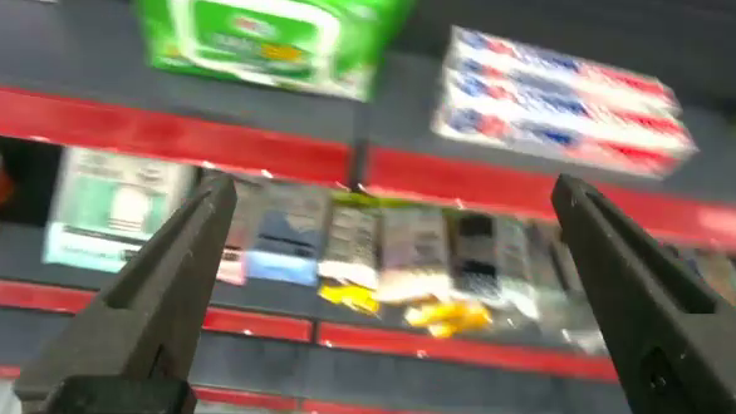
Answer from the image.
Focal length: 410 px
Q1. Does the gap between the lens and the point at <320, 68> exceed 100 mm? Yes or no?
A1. yes

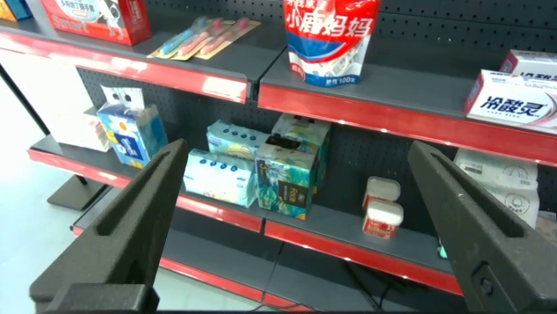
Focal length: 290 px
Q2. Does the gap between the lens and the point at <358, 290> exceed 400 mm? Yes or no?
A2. yes

